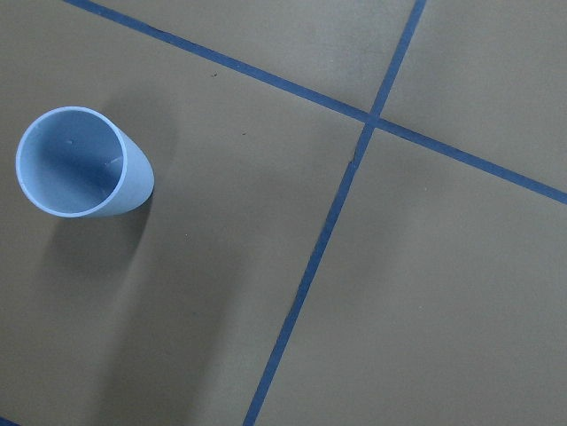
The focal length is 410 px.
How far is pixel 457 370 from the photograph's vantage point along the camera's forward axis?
1.266 feet

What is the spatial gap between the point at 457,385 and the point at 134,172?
34.6 cm

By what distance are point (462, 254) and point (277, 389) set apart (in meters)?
0.217

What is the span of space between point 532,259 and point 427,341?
0.128 meters

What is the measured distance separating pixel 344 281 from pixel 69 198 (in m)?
0.252

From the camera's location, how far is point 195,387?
0.383 m

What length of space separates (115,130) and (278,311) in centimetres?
21.3

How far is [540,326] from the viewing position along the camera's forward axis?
0.388 meters

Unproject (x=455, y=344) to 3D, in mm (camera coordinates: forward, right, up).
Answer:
(387, 162, -126)

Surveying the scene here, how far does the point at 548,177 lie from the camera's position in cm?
39.7

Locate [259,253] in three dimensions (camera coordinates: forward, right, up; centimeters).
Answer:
(39.0, -2.4, -4.0)

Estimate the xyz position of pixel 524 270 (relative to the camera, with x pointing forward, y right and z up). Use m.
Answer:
(0.391, 0.230, -0.056)

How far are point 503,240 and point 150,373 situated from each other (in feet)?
1.175

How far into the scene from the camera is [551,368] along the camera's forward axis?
1.267 feet

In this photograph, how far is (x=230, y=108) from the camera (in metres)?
0.398

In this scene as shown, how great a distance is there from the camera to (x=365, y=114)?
399mm

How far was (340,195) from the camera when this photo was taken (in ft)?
1.293

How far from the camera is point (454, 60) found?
403mm
